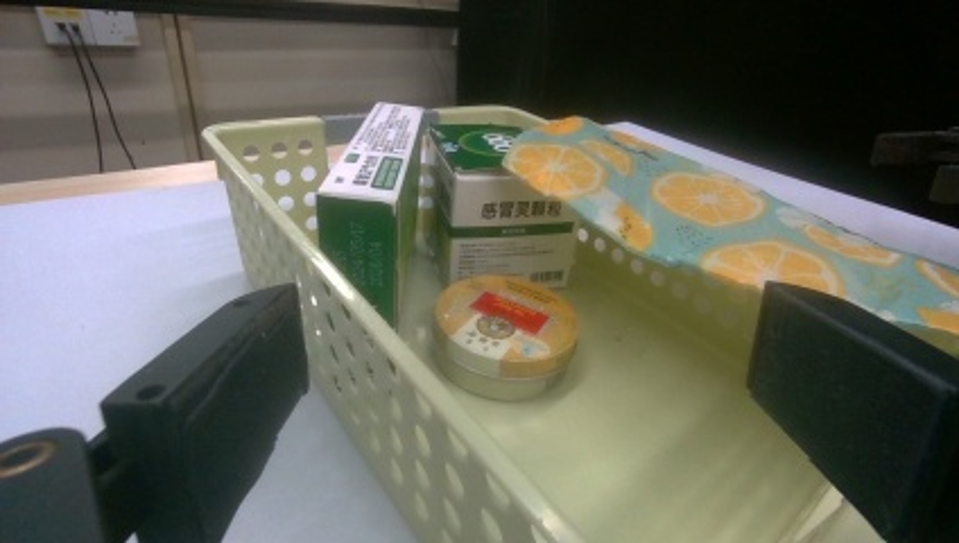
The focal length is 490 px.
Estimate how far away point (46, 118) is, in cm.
114.1
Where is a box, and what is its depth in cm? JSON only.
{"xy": [372, 186], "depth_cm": 17.8}
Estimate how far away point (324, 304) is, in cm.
16.5
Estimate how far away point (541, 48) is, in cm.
141.2
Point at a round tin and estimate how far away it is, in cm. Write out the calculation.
Location: (507, 329)
Endpoints: (437, 338), (575, 338)
Span in the image = 575 - 437 = 138 px
Real span ≈ 6.4 cm
Distance = focal length × real span / span in the image = 490 × 6.4 / 138 = 22.7 cm
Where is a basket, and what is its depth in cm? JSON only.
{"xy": [643, 455], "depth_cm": 20.5}
